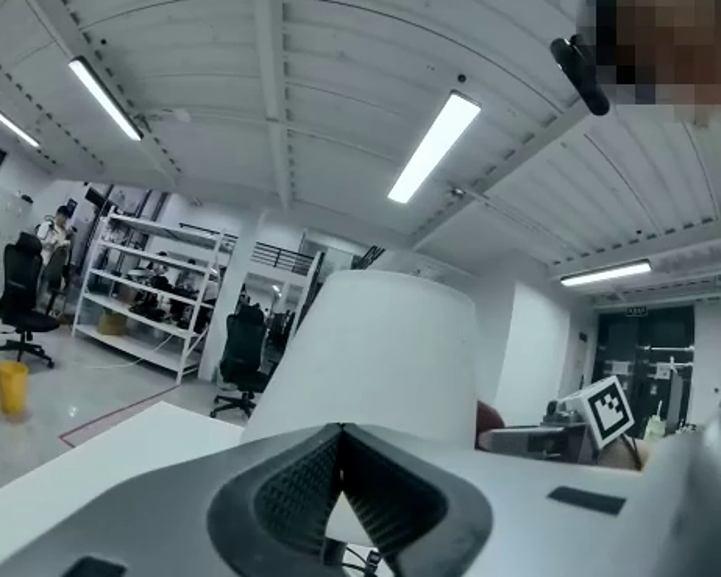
(1) From the camera's viewpoint, is the spot at x=256, y=166 closer in than the shade located at x=375, y=359?
a) Yes
b) No
Solution: b
(2) Do you think the spot at x=415, y=195 or the spot at x=390, y=103 is closer to the camera?
a) the spot at x=415, y=195
b) the spot at x=390, y=103
Solution: b
(3) What's the z-distance of the spot at x=186, y=215 from the camera?
a) 22.41 metres
b) 5.20 metres
c) 46.51 metres
d) 10.80 metres
Solution: b
(4) camera to the spot at x=392, y=367 distance pls
a) 0.09 metres
b) 0.15 metres
Solution: b
(5) Could you tell me how far apart the spot at x=256, y=166 and the shade located at x=375, y=359 really are?
a) 7.43 metres
b) 10.95 metres
c) 5.04 metres
d) 3.42 metres
Solution: d
